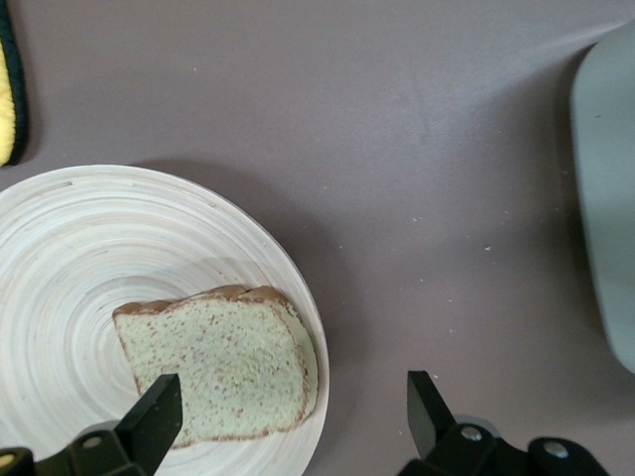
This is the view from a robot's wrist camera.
Would turning the camera left swing it toward or away from the plate at pixel (97, 238)?
Answer: toward
Scanning this image right to left, as in Arabic, would you reach the plate at pixel (97, 238) after or before the centre?
Answer: after
